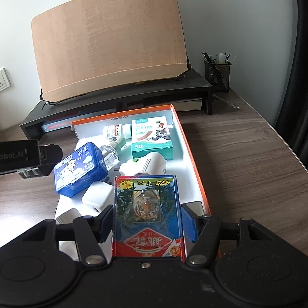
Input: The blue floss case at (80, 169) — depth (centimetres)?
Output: 25.1 cm
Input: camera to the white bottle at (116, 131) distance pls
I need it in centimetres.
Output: 34.5 cm
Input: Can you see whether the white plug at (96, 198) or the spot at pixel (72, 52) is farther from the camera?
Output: The spot at pixel (72, 52)
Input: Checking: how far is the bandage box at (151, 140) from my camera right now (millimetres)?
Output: 305 mm
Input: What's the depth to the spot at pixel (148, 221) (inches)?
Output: 4.8 in
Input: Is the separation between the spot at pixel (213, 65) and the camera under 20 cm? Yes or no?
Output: No
